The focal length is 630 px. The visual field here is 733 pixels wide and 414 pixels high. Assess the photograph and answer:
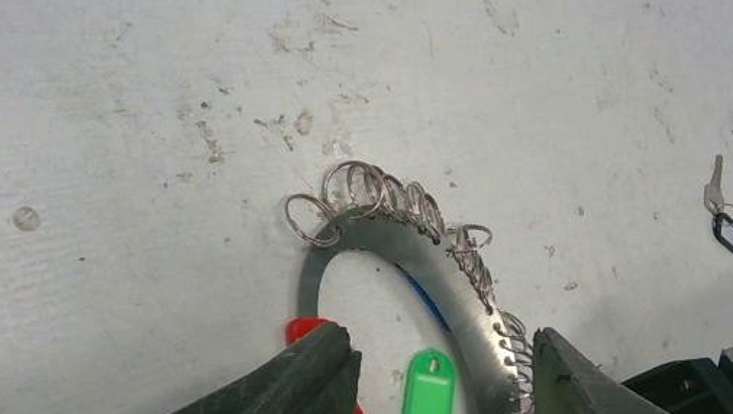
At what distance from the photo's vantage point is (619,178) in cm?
36.5

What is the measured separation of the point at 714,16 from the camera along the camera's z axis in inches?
18.97

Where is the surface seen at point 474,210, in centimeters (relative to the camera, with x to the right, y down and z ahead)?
(5.2, 0.2, 29.4)

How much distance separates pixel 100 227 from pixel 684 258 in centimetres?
34.9

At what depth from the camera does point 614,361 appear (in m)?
0.33

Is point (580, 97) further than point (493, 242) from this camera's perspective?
Yes

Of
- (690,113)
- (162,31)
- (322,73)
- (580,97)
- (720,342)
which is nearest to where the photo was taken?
(162,31)

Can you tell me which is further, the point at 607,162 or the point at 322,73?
the point at 607,162

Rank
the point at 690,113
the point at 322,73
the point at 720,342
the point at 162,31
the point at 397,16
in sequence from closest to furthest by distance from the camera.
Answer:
the point at 162,31, the point at 322,73, the point at 397,16, the point at 720,342, the point at 690,113

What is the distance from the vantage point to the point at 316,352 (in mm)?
119

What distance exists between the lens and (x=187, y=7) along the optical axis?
9.34 inches

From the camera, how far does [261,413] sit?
9.1 cm

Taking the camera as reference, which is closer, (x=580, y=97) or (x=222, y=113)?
(x=222, y=113)

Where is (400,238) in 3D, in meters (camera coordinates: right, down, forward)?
(0.015, 0.013, 0.261)

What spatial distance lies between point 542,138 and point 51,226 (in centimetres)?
23.3

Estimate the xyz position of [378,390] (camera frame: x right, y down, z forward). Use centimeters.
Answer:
(0.5, 7.3, 24.6)

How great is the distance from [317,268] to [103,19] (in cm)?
10.7

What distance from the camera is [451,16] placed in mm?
310

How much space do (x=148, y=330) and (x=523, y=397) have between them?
15.8 cm

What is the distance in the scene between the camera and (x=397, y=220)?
26.2 cm

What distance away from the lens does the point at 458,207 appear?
0.29 m

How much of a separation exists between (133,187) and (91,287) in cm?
3.4

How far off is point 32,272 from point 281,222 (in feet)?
0.26
